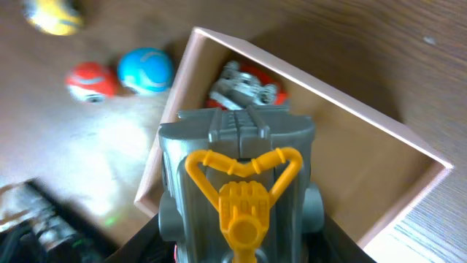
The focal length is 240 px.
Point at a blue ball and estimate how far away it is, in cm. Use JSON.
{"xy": [144, 66], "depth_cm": 26.7}
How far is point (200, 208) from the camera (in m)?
0.07
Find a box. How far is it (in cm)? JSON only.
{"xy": [378, 168], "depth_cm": 24.1}
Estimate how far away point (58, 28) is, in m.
0.33
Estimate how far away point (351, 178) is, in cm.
25.3
